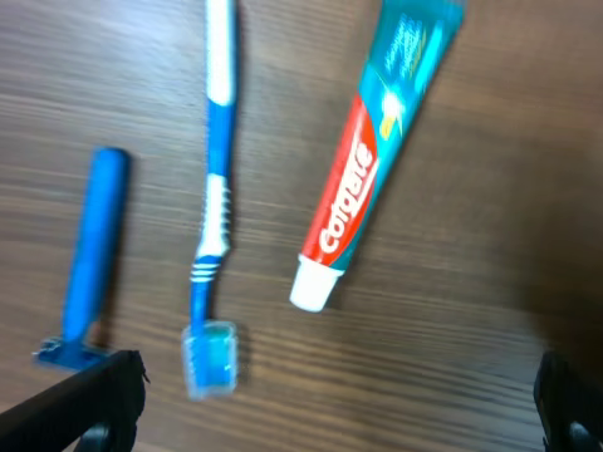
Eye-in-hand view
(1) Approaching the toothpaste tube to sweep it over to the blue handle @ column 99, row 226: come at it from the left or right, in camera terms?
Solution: Right
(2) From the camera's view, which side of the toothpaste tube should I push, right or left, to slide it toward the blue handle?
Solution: Right
